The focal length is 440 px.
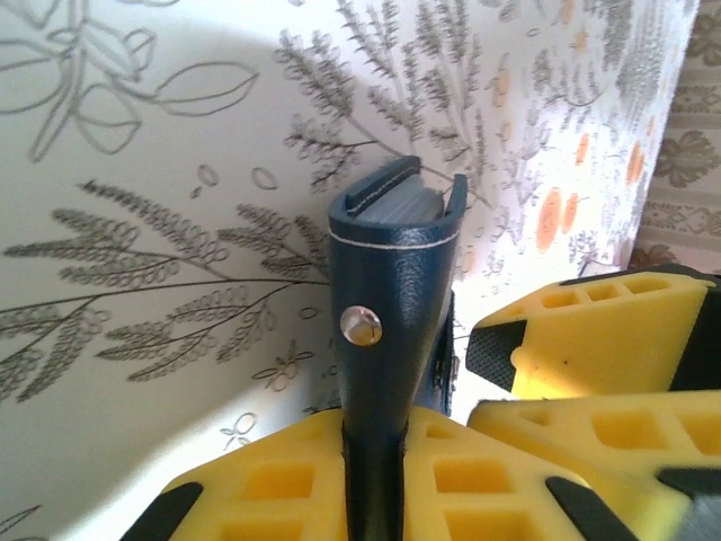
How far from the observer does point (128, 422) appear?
0.082m

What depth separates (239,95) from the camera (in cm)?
8.3

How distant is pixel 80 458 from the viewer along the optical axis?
0.252 feet

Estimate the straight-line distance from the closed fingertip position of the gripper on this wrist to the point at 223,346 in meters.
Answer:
0.037

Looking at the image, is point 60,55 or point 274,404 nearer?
point 60,55

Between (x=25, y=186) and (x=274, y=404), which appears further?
(x=274, y=404)

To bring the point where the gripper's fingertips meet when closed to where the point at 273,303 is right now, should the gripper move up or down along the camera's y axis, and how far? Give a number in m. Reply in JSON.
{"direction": "up", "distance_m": 0.027}

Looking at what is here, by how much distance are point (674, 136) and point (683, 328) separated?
0.551m

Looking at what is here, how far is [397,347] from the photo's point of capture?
6.8 centimetres

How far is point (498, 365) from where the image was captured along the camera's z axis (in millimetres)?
131

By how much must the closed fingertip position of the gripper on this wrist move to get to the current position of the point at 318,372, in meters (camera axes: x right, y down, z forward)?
(-0.015, -0.006, 0.028)

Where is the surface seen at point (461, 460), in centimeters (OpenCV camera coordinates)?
(1.6, 3.0, 7.0)

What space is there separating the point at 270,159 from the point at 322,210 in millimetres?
20

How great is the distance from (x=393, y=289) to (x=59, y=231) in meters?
0.051

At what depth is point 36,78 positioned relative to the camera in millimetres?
60

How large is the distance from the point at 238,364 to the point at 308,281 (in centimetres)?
2.6

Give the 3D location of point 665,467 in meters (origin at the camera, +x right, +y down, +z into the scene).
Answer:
(0.045, 0.029, 0.065)

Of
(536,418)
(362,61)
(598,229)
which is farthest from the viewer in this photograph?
(598,229)

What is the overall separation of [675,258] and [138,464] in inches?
25.28

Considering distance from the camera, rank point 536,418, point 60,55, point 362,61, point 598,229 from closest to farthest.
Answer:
1. point 60,55
2. point 536,418
3. point 362,61
4. point 598,229

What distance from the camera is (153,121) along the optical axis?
7.2cm

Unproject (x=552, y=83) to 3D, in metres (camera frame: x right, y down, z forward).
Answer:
(0.088, -0.087, 0.203)

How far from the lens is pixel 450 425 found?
8.1cm

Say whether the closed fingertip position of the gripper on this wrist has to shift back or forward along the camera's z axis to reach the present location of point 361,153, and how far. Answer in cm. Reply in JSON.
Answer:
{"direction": "forward", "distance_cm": 2.0}

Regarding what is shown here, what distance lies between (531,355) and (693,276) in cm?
5.0

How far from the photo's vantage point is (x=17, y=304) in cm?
6.4

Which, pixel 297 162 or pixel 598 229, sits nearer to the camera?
pixel 297 162
